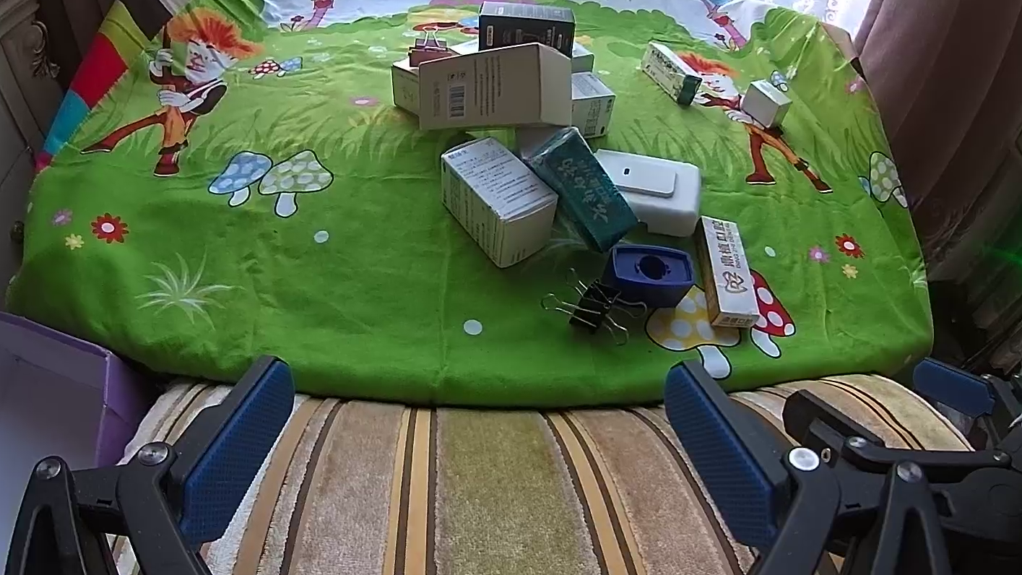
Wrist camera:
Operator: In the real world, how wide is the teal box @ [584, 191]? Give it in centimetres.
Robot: Around 3.4 centimetres
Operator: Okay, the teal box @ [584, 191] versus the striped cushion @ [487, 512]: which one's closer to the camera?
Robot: The striped cushion
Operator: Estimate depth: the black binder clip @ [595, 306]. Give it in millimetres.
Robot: Around 231 millimetres
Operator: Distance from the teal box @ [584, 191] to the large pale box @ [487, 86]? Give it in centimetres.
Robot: Around 9.5 centimetres
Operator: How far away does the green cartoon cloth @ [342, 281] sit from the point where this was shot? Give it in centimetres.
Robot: Around 25.1 centimetres
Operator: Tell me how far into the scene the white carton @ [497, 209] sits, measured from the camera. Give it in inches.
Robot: Around 9.5 inches
